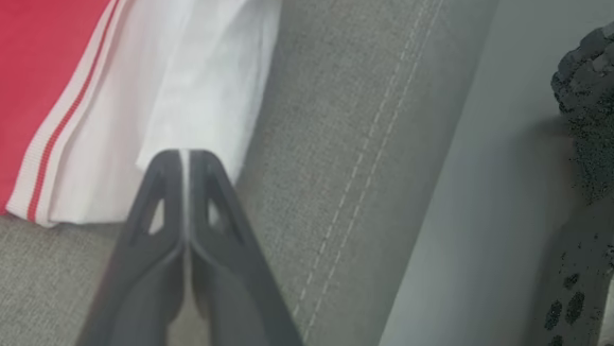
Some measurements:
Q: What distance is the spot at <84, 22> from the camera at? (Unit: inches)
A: Approximately 7 inches
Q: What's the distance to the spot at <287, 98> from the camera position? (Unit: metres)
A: Approximately 0.20 metres
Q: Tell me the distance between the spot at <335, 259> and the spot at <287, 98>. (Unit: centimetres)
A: Approximately 6 centimetres
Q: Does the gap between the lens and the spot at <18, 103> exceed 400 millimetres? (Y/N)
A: N
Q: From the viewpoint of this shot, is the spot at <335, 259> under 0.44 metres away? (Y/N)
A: Y
